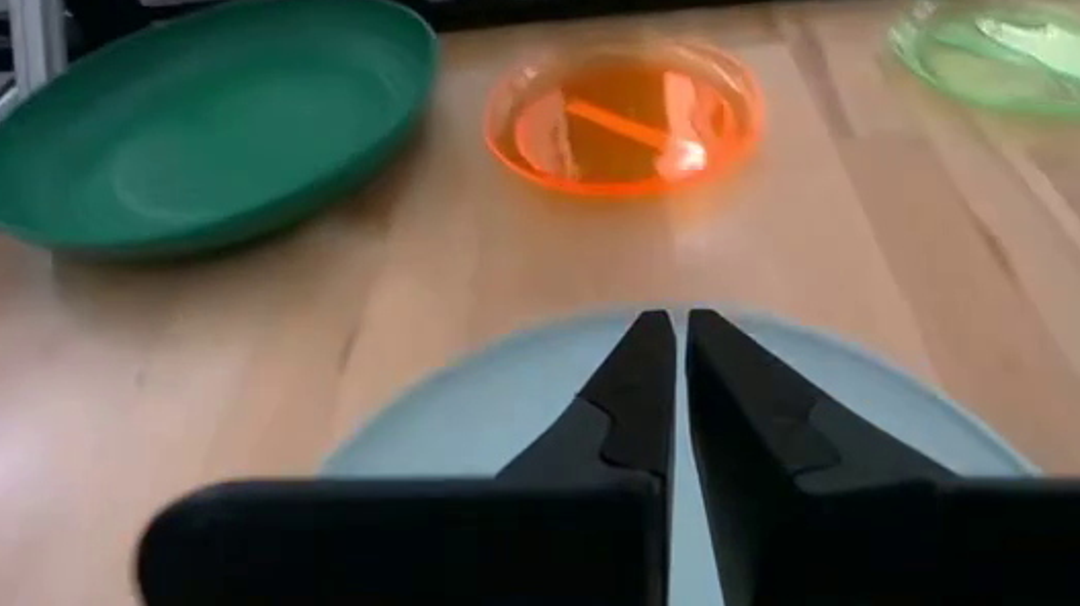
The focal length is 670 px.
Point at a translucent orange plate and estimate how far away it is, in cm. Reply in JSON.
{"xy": [624, 119], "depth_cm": 37.5}
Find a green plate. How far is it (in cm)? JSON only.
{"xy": [236, 113], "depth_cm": 41.2}
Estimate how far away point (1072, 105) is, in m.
0.35
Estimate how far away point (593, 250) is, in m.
0.31
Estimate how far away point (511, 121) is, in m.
0.38
